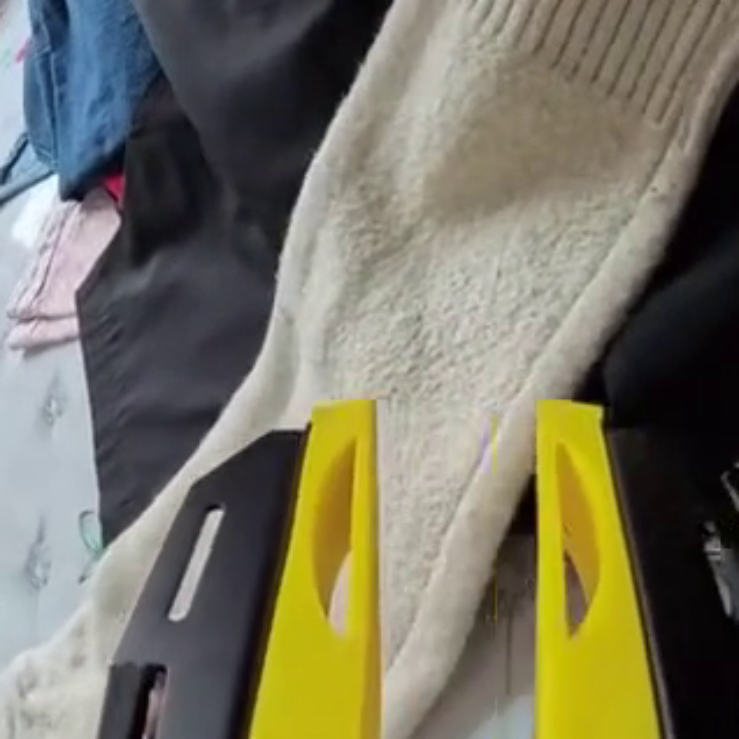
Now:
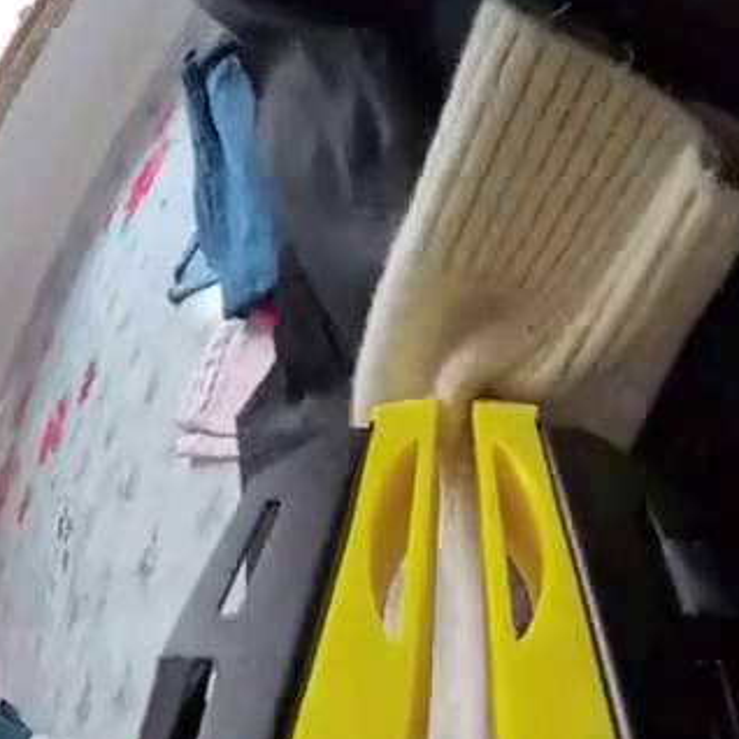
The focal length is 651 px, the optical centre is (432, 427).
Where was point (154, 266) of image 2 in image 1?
out of view
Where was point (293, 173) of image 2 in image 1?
out of view
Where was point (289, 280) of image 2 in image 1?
[146, 128]
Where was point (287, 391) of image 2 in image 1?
[133, 255]
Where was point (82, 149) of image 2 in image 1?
out of view
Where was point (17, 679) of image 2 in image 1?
out of view
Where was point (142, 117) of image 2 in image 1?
out of view
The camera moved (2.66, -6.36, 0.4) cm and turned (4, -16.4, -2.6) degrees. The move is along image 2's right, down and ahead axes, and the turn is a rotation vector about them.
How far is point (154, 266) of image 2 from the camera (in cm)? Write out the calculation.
Same point in image 1: out of view, so can't triangulate
Estimated depth ≈ 82.9 cm
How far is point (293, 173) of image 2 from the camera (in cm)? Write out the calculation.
Same point in image 1: out of view, so can't triangulate
Estimated depth ≈ 26.7 cm
